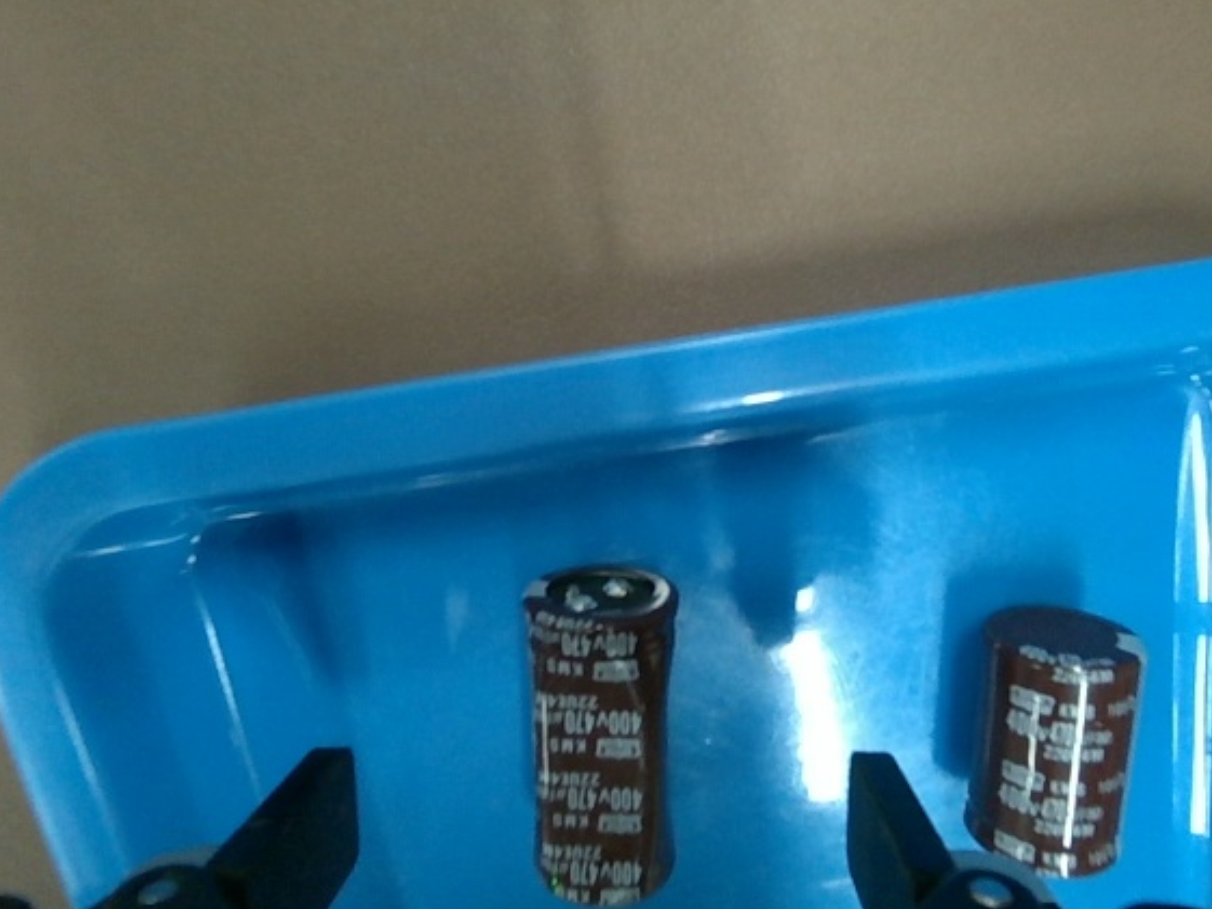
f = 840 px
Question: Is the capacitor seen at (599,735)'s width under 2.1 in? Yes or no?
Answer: yes

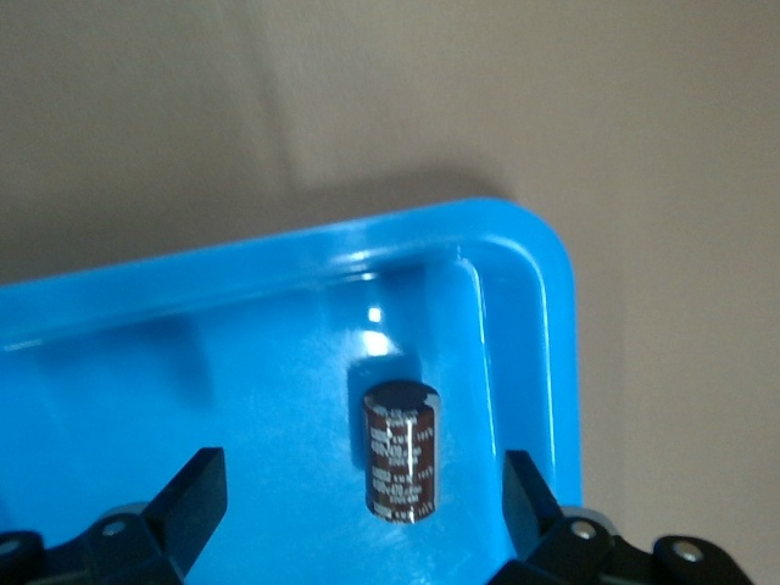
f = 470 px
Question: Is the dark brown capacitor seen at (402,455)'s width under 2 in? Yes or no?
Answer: yes

